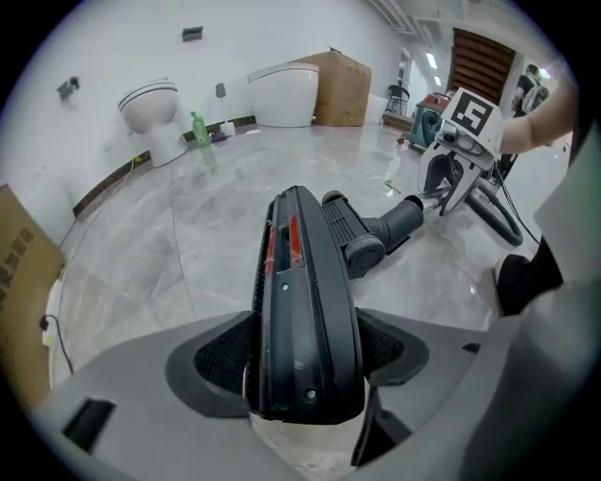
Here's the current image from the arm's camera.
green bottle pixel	(199, 127)
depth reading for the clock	no clock visible
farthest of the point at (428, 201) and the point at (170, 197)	the point at (170, 197)
